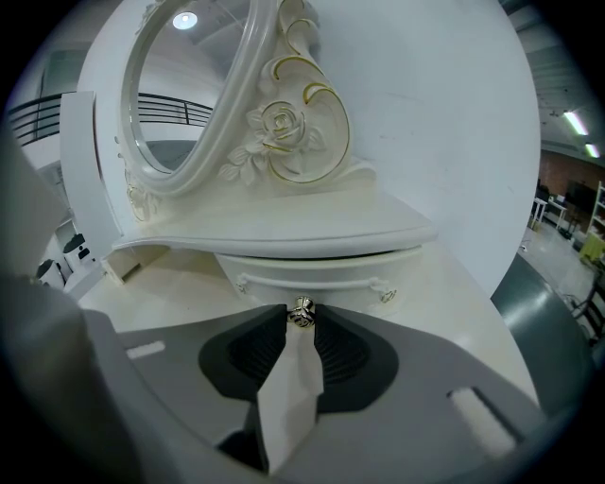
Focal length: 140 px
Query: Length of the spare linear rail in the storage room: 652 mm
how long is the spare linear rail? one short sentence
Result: The spare linear rail is 652 mm long.
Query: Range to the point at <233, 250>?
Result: 11.3 centimeters.
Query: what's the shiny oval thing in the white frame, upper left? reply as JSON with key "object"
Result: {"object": "mirror"}
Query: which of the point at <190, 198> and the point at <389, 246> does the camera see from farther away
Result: The point at <190, 198>.
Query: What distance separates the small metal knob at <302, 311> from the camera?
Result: 10.4 centimeters.
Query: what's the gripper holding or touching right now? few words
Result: Looks like a small metal knob
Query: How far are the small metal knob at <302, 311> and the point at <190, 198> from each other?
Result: 30.9 centimeters.
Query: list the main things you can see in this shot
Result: A white vanity with a mirror, carved floral trim and a drawer, the gripper's jaws, a dark railing, and an office area in the background.
